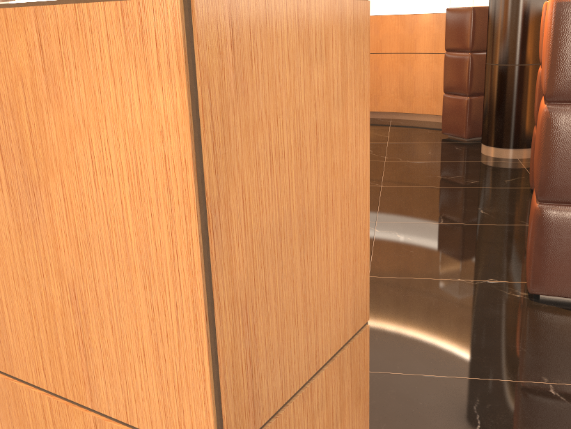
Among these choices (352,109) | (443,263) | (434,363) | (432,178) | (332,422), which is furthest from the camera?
(432,178)

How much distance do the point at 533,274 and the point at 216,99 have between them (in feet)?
9.41

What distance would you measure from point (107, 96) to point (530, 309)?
287 cm

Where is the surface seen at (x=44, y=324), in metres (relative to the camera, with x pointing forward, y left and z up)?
(0.83, 0.32, -0.15)

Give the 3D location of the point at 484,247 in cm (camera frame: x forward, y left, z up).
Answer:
(392, -127, -21)

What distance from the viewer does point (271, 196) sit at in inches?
28.6

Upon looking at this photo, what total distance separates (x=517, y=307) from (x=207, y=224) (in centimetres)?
280

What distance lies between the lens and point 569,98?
9.28ft

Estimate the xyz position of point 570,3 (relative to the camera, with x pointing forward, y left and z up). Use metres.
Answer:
(2.71, -1.27, 0.93)

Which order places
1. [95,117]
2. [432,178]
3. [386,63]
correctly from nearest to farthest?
[95,117] < [432,178] < [386,63]

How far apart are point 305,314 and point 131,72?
15.6 inches

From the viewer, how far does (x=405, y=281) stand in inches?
136

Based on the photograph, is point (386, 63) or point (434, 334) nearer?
point (434, 334)

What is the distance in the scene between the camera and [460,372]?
2.56 m

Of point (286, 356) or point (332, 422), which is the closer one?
point (286, 356)

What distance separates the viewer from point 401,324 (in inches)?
117

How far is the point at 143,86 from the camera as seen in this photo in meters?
0.62

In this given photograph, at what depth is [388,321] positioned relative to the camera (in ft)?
9.90

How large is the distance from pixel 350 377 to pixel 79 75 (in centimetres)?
62

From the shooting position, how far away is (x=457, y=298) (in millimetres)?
3233

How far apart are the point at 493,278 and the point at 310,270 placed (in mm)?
2867

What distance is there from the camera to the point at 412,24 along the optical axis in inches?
329

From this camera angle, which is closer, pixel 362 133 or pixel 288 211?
pixel 288 211
